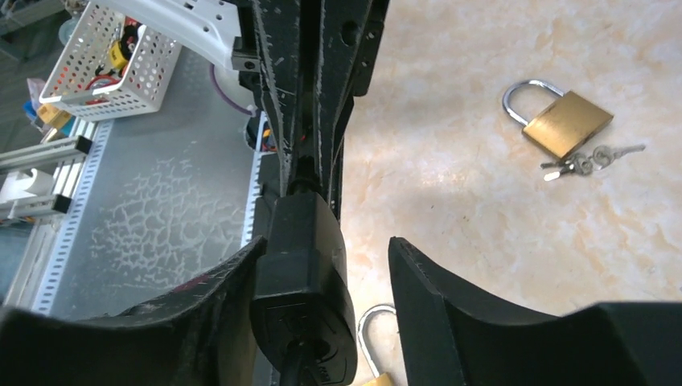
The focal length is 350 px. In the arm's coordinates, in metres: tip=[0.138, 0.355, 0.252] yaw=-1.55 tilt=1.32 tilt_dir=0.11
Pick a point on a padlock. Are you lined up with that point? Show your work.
Padlock: pixel (572, 120)
Going straight down, the gripper lands at: (331, 243)
Error right in the picture ≈ 0.180 m
Error up in the picture ≈ 0.171 m
Picture right, in the arm's axes = (cos(yaw), sin(yaw)) = (cos(-1.55), sin(-1.55)) = (0.021, -1.000)
Picture up, in the arm's axes = (-sin(yaw), cos(yaw)) = (1.000, 0.021)
Move = error right × picture right + error up × picture up = 0.180 × (0.021, -1.000) + 0.171 × (1.000, 0.021) = (0.175, -0.176) m
New position = tip + move = (0.138, 0.355) + (0.175, -0.176) = (0.313, 0.179) m
Length of the move = √(0.175² + (-0.176)²) = 0.248 m
Lined up (within 0.02 m)? 0.248 ≥ 0.02, so no
